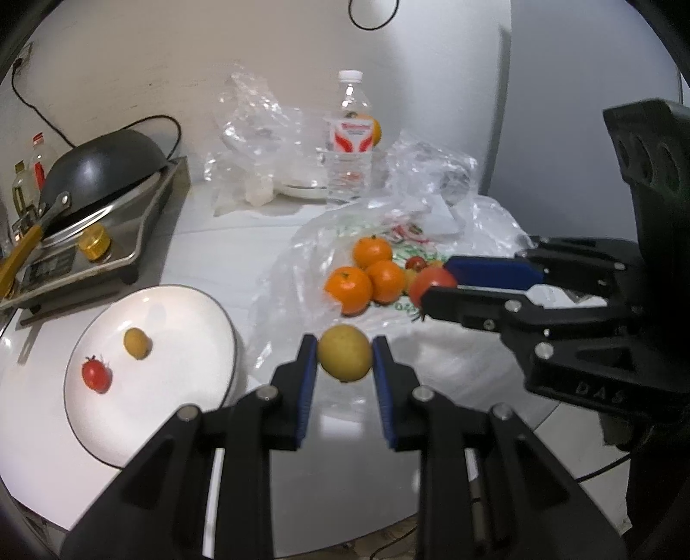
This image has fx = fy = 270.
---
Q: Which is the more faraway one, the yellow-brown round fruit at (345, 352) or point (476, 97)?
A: I'd go with point (476, 97).
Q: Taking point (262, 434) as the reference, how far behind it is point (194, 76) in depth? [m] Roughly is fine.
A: Around 0.34 m deeper.
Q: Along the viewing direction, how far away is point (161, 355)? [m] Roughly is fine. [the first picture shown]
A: That's 0.18 m.
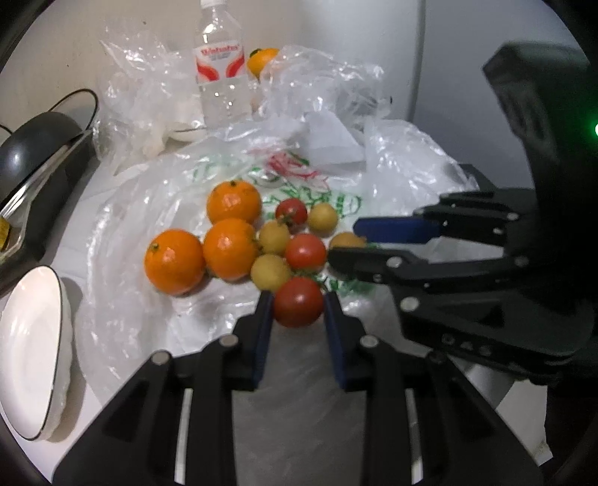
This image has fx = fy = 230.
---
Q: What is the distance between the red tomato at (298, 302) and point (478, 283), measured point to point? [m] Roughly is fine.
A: 0.08 m or so.
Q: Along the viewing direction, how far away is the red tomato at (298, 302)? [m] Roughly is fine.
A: 0.11 m from the camera.
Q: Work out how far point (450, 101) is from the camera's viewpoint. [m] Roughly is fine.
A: It's 0.37 m away.
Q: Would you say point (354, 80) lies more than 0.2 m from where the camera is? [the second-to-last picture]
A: Yes
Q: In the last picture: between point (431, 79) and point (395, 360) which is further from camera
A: The more distant is point (431, 79).
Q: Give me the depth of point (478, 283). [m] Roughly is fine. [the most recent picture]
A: Looks like 0.07 m.
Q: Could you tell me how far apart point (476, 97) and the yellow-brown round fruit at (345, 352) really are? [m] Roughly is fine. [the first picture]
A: About 0.96 m apart.
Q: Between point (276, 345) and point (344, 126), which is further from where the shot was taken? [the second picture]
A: Point (344, 126) lies farther out.
